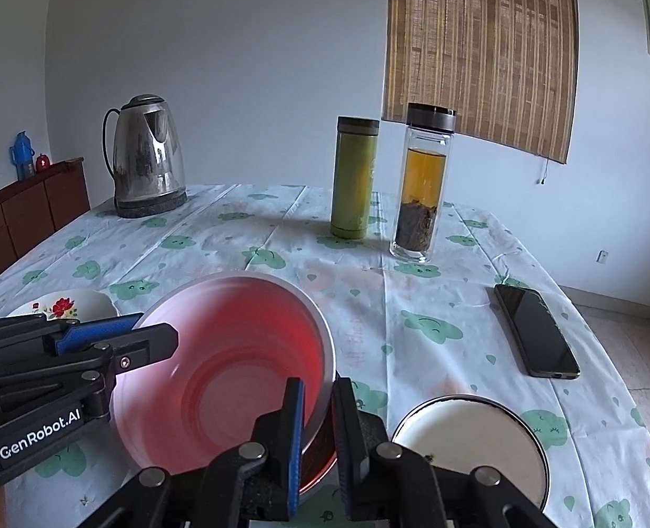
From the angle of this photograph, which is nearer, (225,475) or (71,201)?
(225,475)

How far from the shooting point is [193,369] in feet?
0.556

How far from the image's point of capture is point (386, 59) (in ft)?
4.836

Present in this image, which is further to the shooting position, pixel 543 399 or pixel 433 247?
pixel 433 247

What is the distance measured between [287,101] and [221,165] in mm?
550

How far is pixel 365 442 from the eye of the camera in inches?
3.10

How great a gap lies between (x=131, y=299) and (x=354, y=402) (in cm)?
32.4

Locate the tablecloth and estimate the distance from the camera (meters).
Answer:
(443, 310), 0.348 meters

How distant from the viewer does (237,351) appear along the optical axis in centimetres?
17.5

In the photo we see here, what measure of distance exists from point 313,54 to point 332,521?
1.849 metres

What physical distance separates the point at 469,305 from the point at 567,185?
189.4 cm

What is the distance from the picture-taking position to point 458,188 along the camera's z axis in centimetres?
172.3

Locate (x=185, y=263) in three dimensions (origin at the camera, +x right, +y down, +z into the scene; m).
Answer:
(-0.186, -0.004, 0.406)

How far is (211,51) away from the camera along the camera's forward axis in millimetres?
1488

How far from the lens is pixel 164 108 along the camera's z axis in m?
0.526

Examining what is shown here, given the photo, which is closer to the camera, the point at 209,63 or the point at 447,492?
the point at 447,492

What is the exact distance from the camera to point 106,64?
1.514 m

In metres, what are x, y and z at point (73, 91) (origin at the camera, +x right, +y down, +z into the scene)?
(-1.818, -1.372, 1.601)
